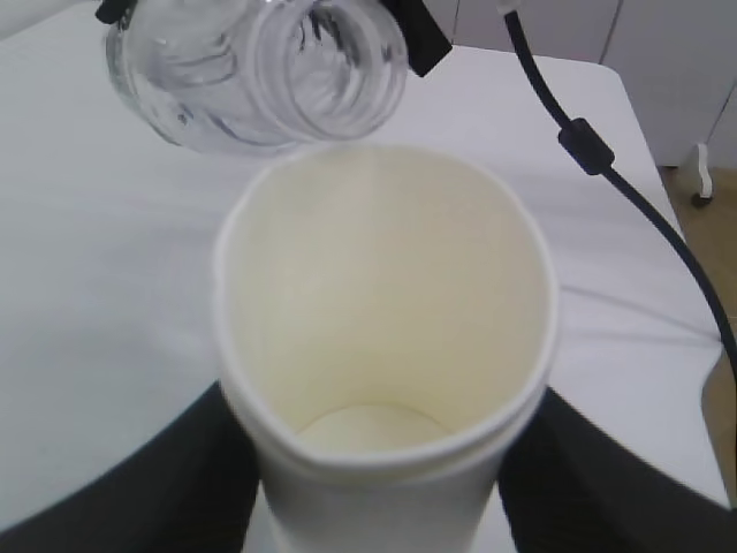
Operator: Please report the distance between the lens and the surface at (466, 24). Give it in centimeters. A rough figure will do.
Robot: 149 centimeters.
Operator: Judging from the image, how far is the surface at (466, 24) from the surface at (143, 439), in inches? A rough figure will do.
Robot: 58 inches.
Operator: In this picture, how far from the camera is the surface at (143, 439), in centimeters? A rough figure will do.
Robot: 22 centimeters.
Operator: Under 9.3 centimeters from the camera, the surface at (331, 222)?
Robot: No.
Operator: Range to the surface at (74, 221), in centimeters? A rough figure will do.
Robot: 33 centimeters.
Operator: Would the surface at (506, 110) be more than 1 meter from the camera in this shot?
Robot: No.
